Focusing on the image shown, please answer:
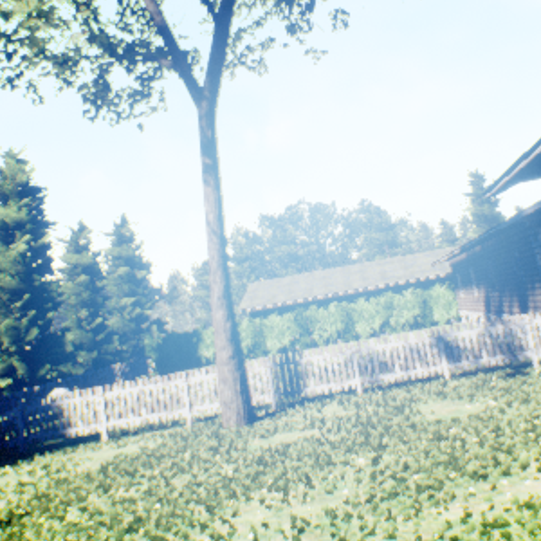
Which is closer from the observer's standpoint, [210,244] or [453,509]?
[453,509]

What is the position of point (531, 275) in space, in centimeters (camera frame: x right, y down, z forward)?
(964, 11, 2064)

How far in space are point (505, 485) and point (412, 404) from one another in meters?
6.03

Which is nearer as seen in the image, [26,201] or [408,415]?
[408,415]

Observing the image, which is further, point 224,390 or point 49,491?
point 224,390

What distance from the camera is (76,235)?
132 feet

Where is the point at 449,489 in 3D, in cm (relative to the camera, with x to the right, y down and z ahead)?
(230, 271, 757)

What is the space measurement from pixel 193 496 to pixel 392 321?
3350 cm

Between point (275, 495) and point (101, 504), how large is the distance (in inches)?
132

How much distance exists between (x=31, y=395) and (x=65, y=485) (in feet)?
55.7

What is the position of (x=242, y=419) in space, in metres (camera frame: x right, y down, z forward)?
(-0.61, 3.60, 15.31)

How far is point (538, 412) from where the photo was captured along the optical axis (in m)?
10.4

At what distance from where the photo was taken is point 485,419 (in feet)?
35.4

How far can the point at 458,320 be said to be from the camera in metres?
41.7

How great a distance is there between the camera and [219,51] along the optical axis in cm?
1573

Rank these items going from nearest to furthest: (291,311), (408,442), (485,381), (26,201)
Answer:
(408,442), (485,381), (26,201), (291,311)

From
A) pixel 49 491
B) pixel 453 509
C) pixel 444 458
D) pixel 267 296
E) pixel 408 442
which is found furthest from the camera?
pixel 267 296

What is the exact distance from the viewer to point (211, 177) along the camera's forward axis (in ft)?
51.7

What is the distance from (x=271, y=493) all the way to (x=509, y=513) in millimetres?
3673

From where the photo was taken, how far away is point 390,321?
136ft

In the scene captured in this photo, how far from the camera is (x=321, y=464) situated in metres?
9.72

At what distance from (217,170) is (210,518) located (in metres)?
9.63

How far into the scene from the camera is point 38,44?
16.3m
